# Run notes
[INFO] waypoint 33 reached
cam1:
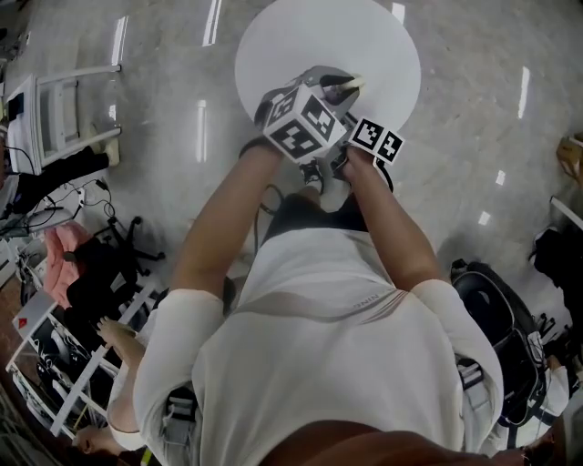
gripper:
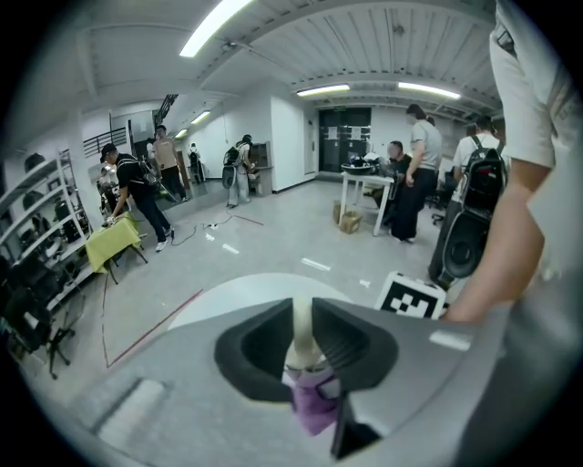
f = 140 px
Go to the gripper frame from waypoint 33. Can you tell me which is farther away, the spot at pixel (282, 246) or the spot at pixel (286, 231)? the spot at pixel (286, 231)
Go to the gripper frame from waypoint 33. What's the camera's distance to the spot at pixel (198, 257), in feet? 4.7 feet
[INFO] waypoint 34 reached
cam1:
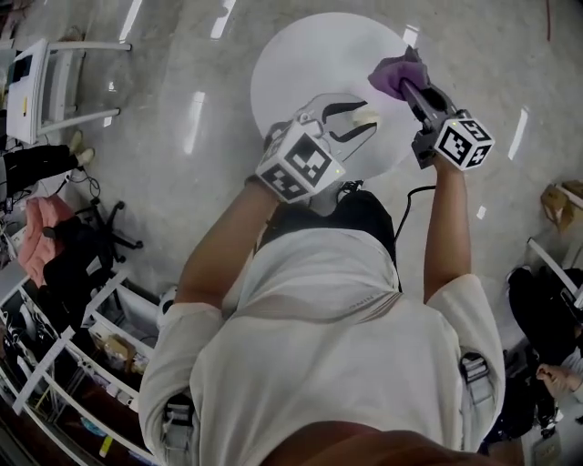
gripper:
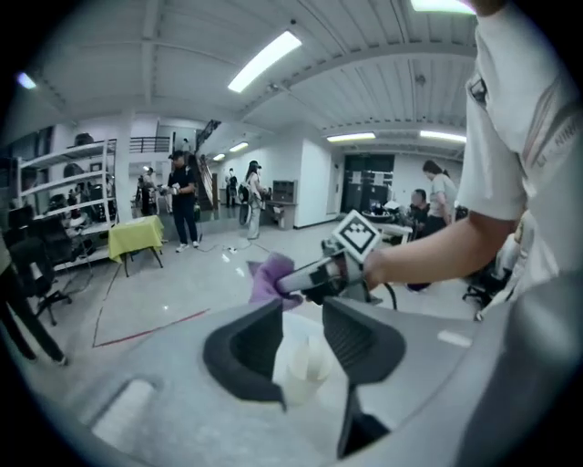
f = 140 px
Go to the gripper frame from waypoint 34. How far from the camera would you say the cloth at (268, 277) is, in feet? 0.7 feet
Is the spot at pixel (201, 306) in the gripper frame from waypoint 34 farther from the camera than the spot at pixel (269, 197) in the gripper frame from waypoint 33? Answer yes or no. no
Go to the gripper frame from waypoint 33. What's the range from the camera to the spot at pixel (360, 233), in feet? 6.0 feet
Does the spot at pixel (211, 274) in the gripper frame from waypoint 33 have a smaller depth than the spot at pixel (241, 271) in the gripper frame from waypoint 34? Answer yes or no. yes
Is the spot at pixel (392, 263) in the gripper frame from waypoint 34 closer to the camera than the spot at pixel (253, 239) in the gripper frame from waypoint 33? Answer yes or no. yes
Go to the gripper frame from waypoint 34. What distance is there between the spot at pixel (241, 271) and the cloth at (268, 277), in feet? 5.6 feet
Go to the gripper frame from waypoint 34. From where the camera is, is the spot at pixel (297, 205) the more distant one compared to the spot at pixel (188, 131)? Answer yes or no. no
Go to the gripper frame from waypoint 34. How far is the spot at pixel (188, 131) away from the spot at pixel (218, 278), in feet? 24.9 feet
